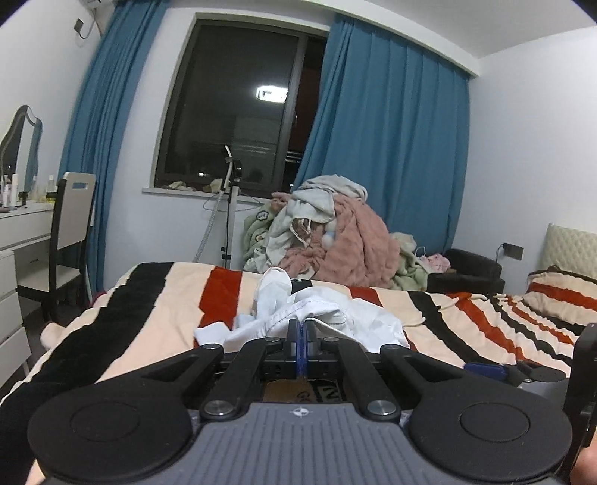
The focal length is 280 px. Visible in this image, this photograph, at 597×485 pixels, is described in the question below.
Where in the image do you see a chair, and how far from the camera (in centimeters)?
[71,231], 95.8 centimeters

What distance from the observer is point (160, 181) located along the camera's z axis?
1674 millimetres

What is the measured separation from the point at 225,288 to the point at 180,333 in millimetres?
238

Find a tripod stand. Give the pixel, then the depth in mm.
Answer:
(231, 209), 1448 mm

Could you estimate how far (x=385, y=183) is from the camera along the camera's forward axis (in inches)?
73.98

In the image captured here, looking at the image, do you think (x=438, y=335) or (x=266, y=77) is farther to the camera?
(x=266, y=77)

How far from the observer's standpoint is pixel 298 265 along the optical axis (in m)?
1.37

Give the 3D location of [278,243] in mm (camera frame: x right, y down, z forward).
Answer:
(-115, -87, 1414)

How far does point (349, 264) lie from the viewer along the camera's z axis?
4.213 feet

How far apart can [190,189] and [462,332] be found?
1.72m

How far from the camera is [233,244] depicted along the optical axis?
1685mm

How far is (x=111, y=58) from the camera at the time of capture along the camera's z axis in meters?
1.19

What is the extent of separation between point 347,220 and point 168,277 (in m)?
0.93

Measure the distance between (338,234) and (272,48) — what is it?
5.072 feet

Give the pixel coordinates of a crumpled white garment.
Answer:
[321,317]

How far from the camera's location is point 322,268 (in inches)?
50.72

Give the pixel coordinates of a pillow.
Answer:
(560,291)

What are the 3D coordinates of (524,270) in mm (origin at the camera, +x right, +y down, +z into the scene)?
(1415, 65, 1335)

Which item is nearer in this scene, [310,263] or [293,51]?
[310,263]

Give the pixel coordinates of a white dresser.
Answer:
[19, 231]

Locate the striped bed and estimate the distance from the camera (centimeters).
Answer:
[168, 295], 54.5 centimeters

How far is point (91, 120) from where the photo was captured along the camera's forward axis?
1274 mm

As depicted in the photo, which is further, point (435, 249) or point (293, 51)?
point (435, 249)
